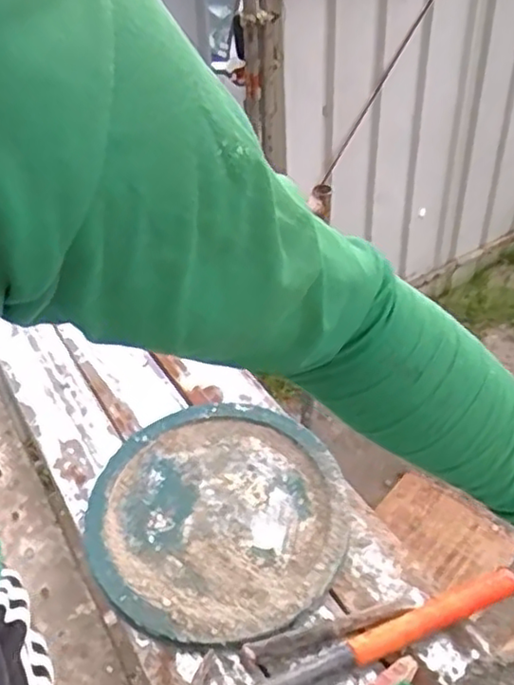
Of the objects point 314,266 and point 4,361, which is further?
point 4,361

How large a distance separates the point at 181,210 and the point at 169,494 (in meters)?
0.62

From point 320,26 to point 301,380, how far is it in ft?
7.94

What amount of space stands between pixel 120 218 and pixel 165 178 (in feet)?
0.07

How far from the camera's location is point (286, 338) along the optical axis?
33.2 cm

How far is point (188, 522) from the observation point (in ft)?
2.53

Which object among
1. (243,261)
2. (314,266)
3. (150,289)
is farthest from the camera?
(314,266)

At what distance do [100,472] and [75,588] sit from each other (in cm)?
13.7

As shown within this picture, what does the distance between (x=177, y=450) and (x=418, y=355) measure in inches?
19.85

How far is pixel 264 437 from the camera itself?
844 mm

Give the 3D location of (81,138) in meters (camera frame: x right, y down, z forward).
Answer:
(-0.048, -0.056, 0.176)

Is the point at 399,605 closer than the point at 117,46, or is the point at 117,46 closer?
the point at 117,46

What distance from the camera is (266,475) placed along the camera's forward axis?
81.1cm

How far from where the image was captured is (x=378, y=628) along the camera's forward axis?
66.4cm

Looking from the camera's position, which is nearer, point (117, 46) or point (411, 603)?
point (117, 46)

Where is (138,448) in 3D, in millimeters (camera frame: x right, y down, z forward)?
(-150, 133, 836)

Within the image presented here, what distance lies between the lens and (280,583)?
709 mm

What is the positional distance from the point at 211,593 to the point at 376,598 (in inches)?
6.81

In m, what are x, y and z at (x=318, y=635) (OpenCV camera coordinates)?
(0.059, 0.287, 0.667)

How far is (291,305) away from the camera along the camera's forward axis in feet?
1.02

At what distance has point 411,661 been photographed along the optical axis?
0.65 metres

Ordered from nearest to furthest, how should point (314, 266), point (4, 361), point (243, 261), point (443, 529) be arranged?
point (243, 261), point (314, 266), point (4, 361), point (443, 529)

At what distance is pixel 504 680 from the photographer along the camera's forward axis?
566mm
